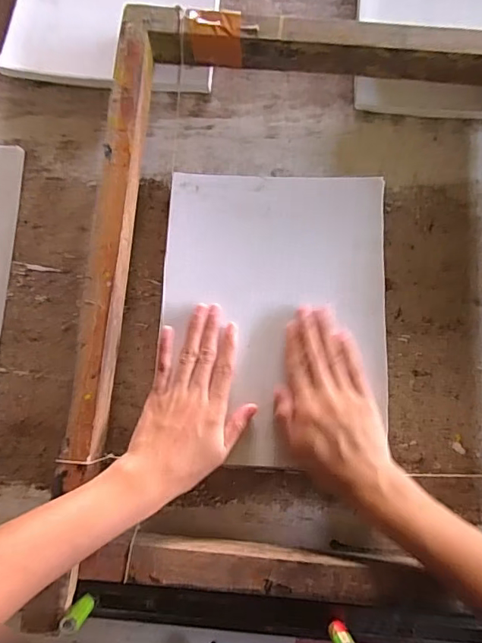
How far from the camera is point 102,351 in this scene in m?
0.381

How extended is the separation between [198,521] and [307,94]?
433mm

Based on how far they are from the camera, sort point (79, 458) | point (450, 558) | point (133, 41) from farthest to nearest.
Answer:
point (133, 41) > point (79, 458) > point (450, 558)

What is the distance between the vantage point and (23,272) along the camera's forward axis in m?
0.445

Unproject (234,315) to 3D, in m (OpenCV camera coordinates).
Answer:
(-0.007, -0.005, 0.431)

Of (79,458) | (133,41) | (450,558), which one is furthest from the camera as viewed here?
(133,41)

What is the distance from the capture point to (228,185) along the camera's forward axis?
0.452 meters

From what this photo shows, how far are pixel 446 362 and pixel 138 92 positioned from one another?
0.378 m

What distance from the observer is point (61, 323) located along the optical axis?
1.427ft

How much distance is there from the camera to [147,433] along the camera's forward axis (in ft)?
1.231

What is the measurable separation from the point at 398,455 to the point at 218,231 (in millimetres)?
264

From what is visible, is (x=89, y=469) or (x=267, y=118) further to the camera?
(x=267, y=118)

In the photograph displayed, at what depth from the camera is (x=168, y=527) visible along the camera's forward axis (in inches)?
15.44

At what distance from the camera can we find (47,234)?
454mm

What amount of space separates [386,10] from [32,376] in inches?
20.21

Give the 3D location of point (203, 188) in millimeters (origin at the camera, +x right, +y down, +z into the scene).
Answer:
(-37, -126, 448)

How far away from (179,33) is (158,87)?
2.10 inches

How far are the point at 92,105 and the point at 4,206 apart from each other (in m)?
0.138

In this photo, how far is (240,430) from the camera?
15.41 inches

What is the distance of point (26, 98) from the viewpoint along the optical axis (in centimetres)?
49.0

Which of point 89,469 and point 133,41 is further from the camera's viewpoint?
point 133,41

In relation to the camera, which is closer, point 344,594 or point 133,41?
point 344,594

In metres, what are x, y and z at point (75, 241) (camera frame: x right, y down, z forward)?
(-0.162, -0.077, 0.455)
